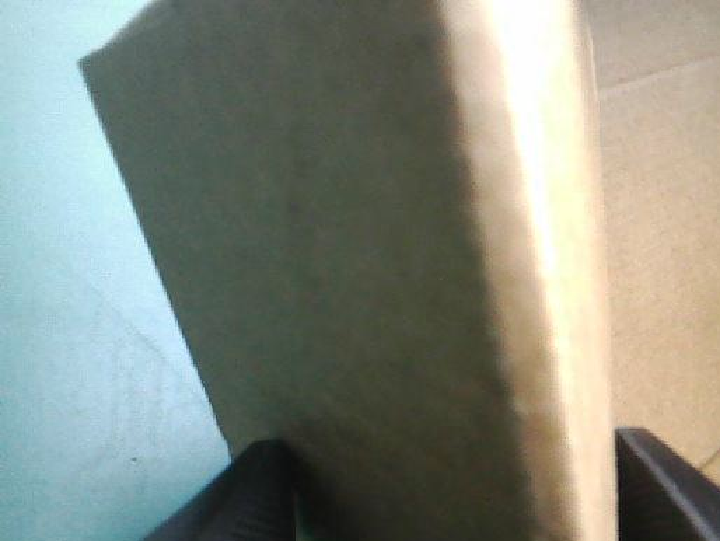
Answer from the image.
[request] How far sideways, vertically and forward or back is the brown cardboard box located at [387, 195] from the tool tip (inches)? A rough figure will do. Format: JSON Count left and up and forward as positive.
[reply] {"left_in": 0, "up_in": 2, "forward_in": -1}
